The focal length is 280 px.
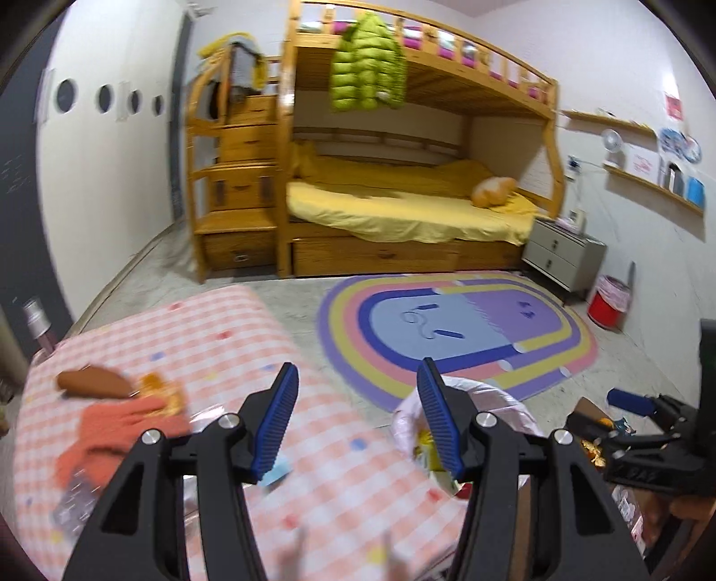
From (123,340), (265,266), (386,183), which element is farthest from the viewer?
(386,183)

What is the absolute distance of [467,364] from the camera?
36.57 inches

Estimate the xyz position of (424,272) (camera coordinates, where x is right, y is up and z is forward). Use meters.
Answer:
(0.382, 0.168, 1.535)

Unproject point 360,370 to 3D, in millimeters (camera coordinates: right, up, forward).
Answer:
(10, -220, 874)

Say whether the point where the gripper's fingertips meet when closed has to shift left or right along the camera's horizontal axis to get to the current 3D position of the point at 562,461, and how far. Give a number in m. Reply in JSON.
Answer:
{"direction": "right", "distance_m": 0.058}

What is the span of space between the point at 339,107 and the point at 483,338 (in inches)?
49.41

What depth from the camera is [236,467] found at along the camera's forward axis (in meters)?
0.060

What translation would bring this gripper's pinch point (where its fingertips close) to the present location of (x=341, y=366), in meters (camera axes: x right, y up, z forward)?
(-0.051, -0.175, 0.755)

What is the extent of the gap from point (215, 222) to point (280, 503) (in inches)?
54.84

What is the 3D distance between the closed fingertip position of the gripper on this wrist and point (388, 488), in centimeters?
13.4

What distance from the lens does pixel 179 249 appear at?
1.660m

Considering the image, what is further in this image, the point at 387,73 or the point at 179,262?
the point at 179,262

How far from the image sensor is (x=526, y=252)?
158.8 cm

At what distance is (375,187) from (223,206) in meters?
1.162

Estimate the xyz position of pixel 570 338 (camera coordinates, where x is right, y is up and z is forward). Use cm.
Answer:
(109.3, -18.5, 109.0)

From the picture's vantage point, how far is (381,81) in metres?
0.993

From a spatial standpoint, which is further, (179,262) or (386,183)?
(386,183)

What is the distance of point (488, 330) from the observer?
111.0 centimetres

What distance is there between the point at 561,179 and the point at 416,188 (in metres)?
1.242

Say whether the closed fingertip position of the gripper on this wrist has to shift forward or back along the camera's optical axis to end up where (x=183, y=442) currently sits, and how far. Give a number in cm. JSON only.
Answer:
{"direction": "back", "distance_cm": 6.4}

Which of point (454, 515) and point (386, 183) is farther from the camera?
point (386, 183)

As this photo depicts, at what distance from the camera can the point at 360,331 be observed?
3.453 ft

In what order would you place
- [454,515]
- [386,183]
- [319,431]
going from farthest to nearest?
1. [386,183]
2. [319,431]
3. [454,515]

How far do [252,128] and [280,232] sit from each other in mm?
946

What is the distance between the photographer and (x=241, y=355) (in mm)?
304

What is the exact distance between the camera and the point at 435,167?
2499 millimetres

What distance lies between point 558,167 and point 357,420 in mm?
2254
